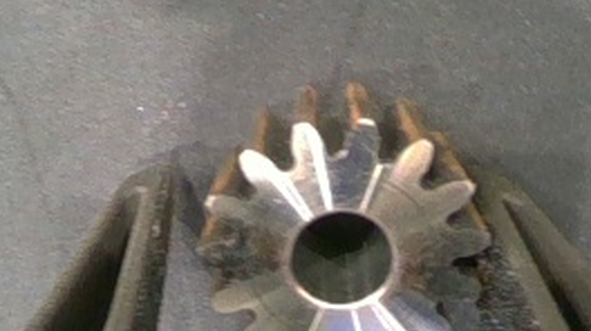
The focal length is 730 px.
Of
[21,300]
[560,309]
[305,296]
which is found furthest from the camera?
[21,300]

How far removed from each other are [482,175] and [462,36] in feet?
0.075

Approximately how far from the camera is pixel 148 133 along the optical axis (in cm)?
12.7

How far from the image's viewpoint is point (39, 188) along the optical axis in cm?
13.1

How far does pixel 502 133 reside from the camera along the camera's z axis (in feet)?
0.412

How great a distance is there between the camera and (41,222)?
133mm

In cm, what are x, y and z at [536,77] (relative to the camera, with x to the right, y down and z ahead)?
(3.9, -1.4, 12.3)

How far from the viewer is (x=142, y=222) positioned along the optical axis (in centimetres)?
10.4

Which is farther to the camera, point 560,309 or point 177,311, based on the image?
point 177,311

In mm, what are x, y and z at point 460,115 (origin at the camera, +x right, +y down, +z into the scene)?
(27, -8, 125)

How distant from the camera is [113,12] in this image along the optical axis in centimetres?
12.1

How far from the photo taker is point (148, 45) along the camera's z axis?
12.3cm

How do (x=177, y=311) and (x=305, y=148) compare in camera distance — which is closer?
(x=305, y=148)

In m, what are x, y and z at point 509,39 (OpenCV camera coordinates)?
(0.034, -0.020, 0.121)

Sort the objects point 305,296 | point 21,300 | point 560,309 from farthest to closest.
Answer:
point 21,300 > point 305,296 > point 560,309

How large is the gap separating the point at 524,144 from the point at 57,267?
88 millimetres

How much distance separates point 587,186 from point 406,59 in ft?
0.129

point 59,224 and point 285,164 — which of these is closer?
point 285,164

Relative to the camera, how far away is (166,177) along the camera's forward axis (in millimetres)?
120

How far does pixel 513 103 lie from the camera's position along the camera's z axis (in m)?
0.124

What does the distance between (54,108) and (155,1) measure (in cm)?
2.6

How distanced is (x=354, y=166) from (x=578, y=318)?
0.037m
